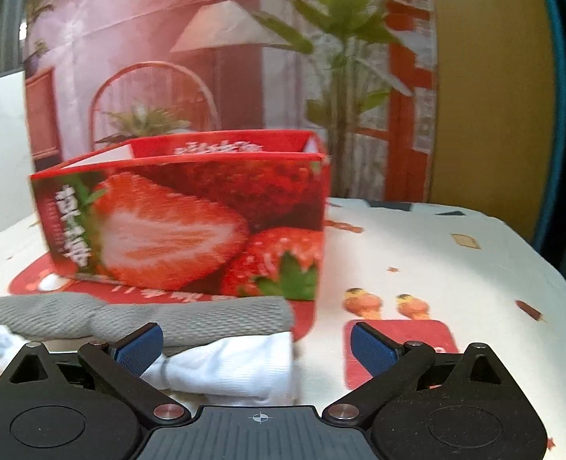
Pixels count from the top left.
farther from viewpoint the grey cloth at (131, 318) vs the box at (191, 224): the box
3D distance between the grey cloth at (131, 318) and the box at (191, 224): 9 centimeters
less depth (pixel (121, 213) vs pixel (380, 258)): pixel (121, 213)
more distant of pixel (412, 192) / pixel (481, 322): pixel (412, 192)
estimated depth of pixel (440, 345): 20 centimeters
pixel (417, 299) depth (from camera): 26 centimeters
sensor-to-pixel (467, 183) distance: 58 centimeters
